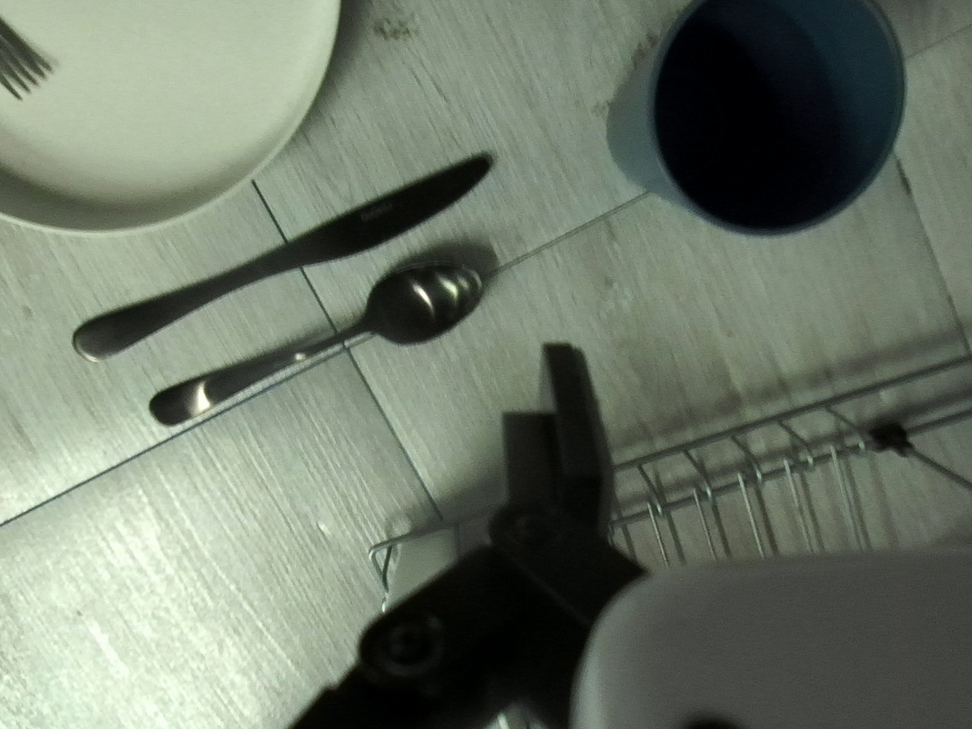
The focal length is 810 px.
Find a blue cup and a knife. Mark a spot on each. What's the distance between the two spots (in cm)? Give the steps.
Blue cup: at (754, 115), depth ≈ 38.4 cm
Knife: at (356, 232), depth ≈ 42.3 cm
Gap across the image ≈ 20.2 cm
Depth gap = 42.3 − 38.4 = 3.9 cm
Straight-line distance = √(gap across the image² + depth gap²) = √(20.2² + 3.9²) = 20.6 cm
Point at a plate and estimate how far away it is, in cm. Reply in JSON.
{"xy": [187, 50], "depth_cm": 40.3}
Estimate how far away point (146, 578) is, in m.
0.464
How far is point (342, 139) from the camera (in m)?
0.416
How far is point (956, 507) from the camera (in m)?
0.468
